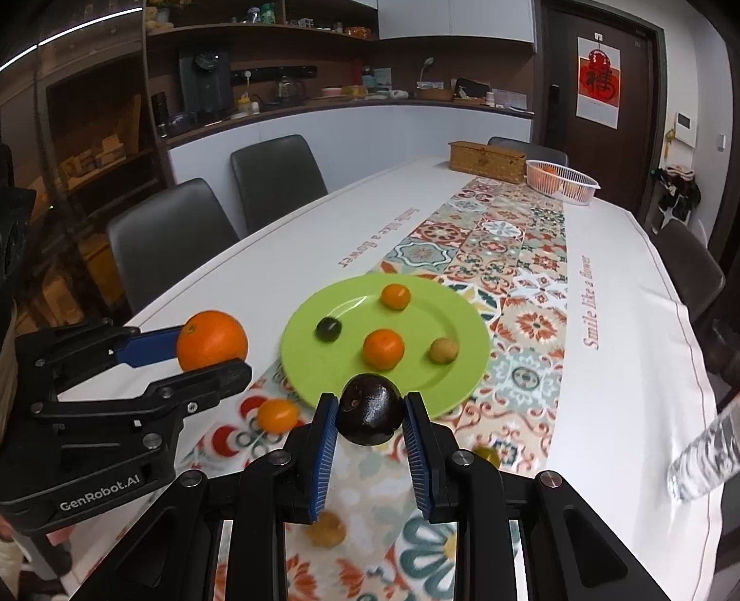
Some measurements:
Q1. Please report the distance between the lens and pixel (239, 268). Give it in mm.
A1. 486 millimetres

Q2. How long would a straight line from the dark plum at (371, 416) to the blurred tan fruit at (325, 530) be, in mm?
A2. 130 millimetres

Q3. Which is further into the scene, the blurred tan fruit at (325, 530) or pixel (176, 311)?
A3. Pixel (176, 311)

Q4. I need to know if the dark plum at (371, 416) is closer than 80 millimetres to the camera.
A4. No

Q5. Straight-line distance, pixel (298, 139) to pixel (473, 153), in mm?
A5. 699 millimetres

